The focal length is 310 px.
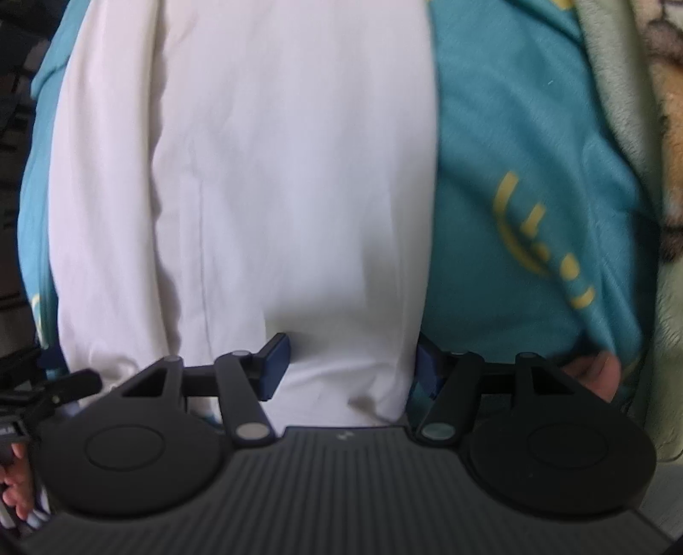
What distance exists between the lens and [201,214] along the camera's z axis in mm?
159

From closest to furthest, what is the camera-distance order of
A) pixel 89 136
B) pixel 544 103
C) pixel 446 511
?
pixel 446 511
pixel 544 103
pixel 89 136

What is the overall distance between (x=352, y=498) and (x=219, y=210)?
15.0cm

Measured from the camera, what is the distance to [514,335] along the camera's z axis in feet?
0.47

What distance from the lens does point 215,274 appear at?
6.40 inches

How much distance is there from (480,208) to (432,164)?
31 millimetres

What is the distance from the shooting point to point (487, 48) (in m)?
0.13

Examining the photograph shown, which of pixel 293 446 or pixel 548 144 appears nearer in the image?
pixel 293 446

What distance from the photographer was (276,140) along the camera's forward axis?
14.7cm

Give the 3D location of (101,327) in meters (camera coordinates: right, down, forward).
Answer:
(-0.185, 0.049, 0.184)

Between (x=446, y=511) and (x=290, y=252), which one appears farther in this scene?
(x=290, y=252)

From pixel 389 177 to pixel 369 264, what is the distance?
1.65 inches

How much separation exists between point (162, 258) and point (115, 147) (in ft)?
0.30

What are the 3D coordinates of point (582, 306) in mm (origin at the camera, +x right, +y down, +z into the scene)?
(121, 22, 131)

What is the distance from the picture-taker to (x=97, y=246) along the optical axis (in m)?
0.18

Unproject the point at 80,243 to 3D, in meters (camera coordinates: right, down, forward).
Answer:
(-0.206, -0.015, 0.181)

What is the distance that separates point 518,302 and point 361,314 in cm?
7.9

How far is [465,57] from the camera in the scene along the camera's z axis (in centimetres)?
13.5

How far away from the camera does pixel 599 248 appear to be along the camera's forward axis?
0.13 m

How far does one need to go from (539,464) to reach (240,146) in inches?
6.72

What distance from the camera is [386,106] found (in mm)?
137

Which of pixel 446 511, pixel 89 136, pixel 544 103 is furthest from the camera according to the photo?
pixel 89 136

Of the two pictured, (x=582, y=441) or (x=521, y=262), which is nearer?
(x=582, y=441)
